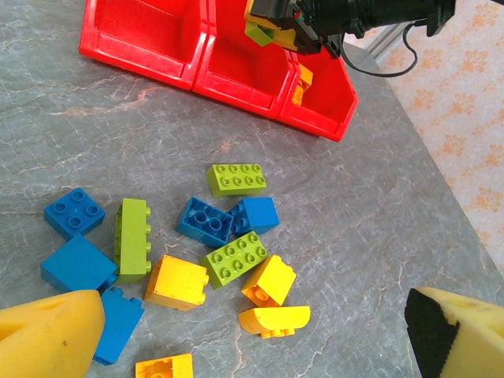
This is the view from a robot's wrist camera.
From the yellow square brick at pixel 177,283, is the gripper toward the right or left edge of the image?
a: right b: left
a
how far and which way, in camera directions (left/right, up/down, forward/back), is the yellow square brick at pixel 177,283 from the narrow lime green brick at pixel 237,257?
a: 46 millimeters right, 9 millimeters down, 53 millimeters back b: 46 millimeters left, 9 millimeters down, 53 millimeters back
b
